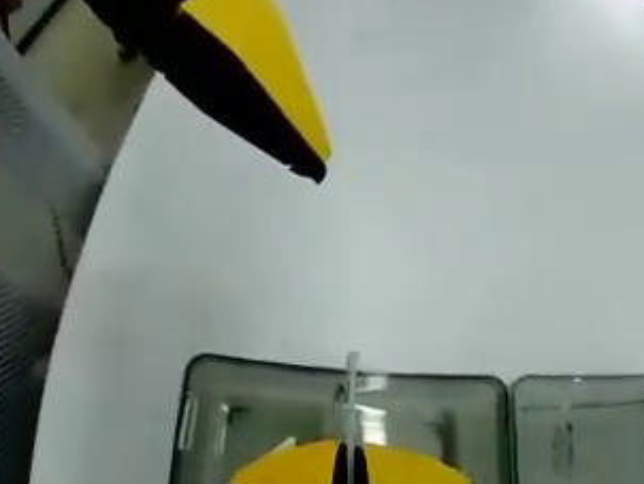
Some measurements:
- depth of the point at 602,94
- 331 mm
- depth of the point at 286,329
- 204 mm
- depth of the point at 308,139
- 97 mm
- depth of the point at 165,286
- 210 mm
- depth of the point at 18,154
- 191 mm
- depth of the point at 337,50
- 315 mm
